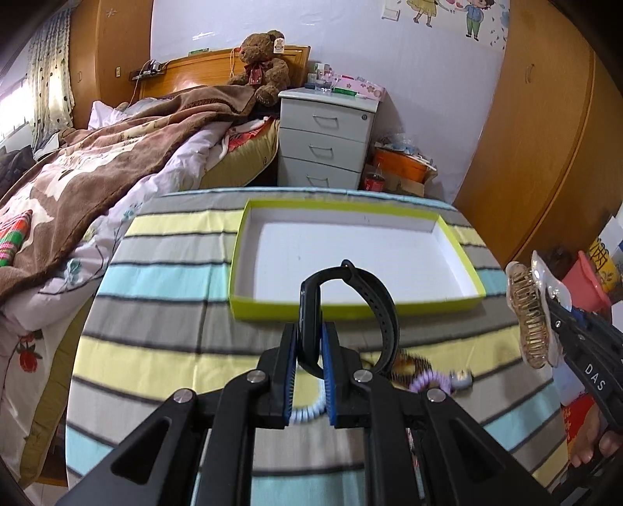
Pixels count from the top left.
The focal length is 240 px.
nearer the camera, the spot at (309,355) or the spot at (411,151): The spot at (309,355)
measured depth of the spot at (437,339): 21.9 cm
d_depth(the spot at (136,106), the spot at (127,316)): 85.7 cm
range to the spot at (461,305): 22.9 cm
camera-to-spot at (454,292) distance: 26.3 cm
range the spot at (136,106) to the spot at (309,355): 192.3 cm
